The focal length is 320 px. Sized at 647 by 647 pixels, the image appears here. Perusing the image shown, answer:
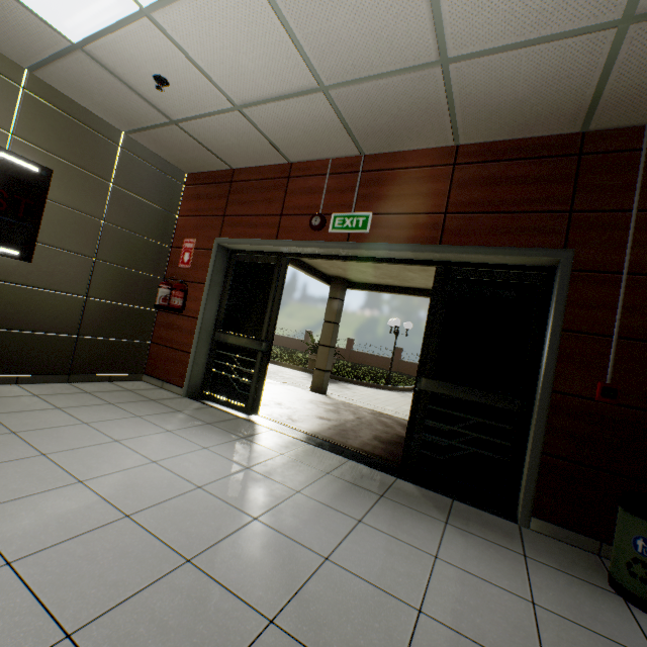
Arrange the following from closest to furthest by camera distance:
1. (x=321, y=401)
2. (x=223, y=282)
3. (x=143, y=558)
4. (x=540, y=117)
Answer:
(x=143, y=558)
(x=540, y=117)
(x=223, y=282)
(x=321, y=401)

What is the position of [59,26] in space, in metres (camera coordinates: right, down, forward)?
(-2.20, -2.47, 2.69)

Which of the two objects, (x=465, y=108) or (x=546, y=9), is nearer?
(x=546, y=9)

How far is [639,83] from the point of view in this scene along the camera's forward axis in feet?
7.27

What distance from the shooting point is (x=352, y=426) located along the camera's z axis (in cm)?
461

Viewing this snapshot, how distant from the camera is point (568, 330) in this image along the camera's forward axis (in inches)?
103

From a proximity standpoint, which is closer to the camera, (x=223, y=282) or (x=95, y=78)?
(x=95, y=78)

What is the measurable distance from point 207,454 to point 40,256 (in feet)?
9.98

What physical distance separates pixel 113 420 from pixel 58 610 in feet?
7.29

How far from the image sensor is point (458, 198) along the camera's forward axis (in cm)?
315

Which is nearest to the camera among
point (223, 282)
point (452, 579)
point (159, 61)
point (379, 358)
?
point (452, 579)

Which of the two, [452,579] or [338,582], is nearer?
[338,582]

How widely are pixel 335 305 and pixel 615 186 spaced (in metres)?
7.85

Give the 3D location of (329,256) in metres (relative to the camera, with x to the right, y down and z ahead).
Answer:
(0.07, -0.83, 4.00)

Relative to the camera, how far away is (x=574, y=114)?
8.44 feet

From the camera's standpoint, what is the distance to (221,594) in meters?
1.39

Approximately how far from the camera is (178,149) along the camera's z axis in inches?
171

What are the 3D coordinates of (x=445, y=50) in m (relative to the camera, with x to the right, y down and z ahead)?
(0.85, -1.91, 2.26)

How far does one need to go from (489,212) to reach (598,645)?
2.95 m

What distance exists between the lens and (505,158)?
9.84 ft

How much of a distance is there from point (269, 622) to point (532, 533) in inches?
87.3

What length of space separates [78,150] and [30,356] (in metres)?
2.48

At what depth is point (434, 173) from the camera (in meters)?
3.29
